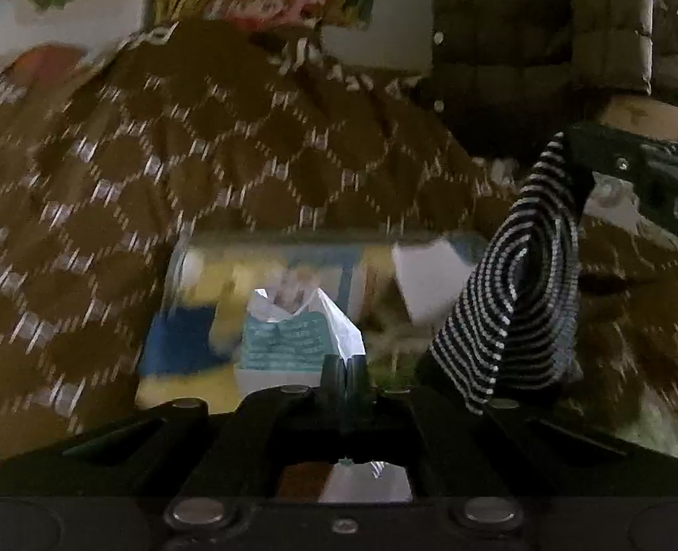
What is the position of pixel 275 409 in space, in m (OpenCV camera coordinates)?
(-0.013, 0.027, 0.097)

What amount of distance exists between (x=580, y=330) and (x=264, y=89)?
0.513 meters

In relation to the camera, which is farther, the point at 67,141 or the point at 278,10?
the point at 278,10

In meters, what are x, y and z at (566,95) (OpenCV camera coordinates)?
(0.376, -0.295, 0.723)

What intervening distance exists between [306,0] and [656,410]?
41.89 inches

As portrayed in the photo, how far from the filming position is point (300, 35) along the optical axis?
736 mm

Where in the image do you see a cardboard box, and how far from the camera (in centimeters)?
[658, 120], 62.3 centimeters

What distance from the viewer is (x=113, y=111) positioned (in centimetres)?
57.7

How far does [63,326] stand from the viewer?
1.222 feet

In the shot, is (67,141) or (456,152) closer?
(67,141)

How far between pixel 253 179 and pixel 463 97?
1.529ft

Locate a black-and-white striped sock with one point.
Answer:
[522,296]

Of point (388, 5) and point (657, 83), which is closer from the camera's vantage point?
point (657, 83)

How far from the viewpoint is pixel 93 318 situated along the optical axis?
0.399 metres

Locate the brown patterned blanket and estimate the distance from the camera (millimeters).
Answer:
(62, 203), 477 millimeters

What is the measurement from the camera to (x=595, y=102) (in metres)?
0.712

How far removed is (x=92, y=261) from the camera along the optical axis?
44.9cm

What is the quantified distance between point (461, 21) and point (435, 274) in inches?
25.01

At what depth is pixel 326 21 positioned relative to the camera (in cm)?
105.4

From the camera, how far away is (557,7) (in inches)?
28.01
